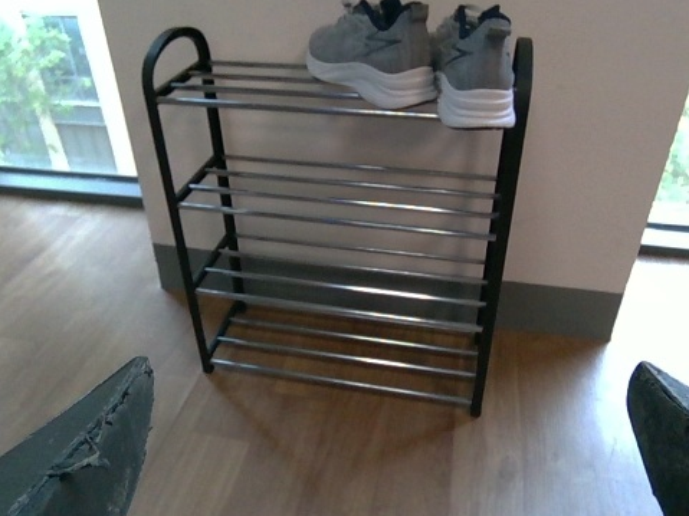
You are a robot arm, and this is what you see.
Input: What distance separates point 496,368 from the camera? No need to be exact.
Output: About 997 millimetres.
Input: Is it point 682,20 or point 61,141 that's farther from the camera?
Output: Point 61,141.
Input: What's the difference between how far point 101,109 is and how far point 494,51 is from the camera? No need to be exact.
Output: About 902 millimetres.
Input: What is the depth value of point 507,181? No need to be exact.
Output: About 692 millimetres.
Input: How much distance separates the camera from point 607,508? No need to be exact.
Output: About 791 millimetres.
